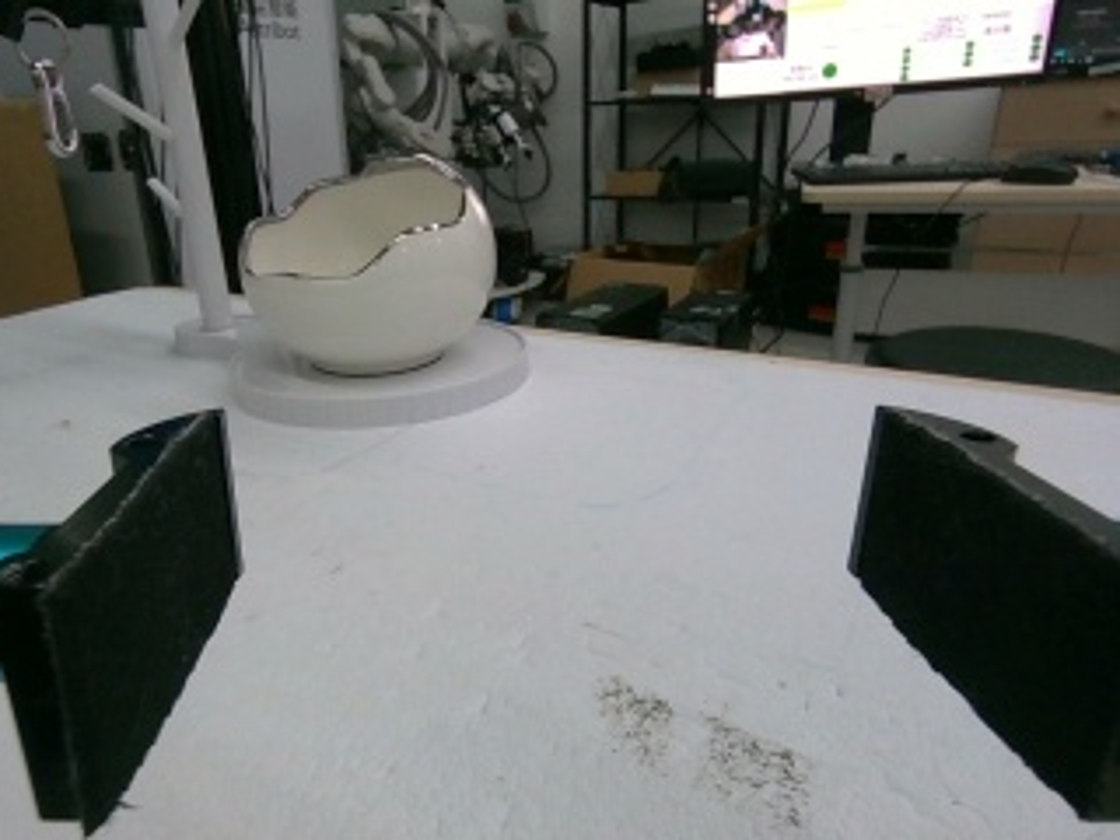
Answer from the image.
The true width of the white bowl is 0.124 m.
